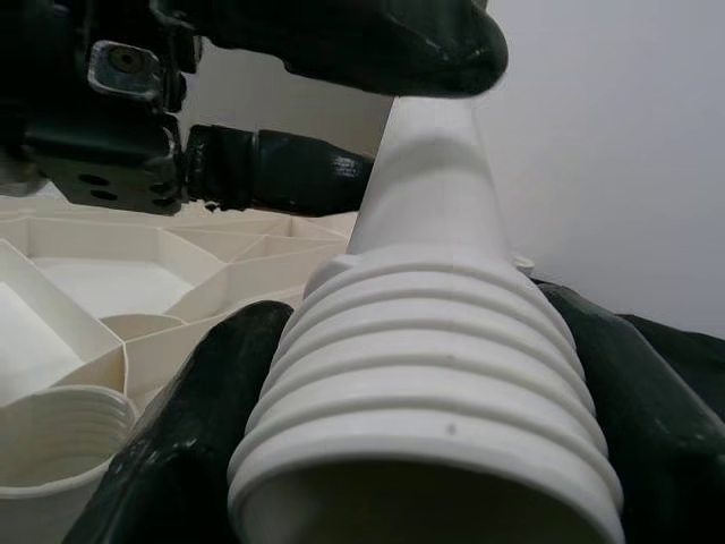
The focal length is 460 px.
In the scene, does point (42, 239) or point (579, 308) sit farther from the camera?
point (42, 239)

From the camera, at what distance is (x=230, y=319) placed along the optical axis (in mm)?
75

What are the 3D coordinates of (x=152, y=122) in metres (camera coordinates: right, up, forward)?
(-0.046, 0.032, 0.101)

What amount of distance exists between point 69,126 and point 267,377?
0.073 m

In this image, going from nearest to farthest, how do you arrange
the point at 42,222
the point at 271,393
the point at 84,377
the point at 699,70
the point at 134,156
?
the point at 271,393 < the point at 134,156 < the point at 84,377 < the point at 42,222 < the point at 699,70

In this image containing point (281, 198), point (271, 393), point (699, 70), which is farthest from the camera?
point (699, 70)

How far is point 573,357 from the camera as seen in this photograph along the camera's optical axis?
61 mm

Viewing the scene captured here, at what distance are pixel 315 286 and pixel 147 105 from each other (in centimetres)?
5.8

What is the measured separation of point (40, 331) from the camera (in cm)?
28.8

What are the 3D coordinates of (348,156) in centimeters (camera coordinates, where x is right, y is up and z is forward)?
(-0.4, 3.4, 14.0)

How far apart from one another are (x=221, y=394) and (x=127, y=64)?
0.072m

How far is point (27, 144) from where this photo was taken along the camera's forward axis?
93 mm

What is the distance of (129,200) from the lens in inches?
4.66

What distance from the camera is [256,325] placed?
74 mm

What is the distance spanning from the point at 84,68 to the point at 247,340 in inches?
2.60

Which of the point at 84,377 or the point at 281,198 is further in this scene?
the point at 84,377

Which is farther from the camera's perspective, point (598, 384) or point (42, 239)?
point (42, 239)

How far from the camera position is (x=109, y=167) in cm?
10.0

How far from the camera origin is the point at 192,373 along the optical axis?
0.208 feet

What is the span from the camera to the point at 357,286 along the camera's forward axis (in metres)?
0.062

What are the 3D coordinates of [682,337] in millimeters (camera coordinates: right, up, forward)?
(323, -71, 461)
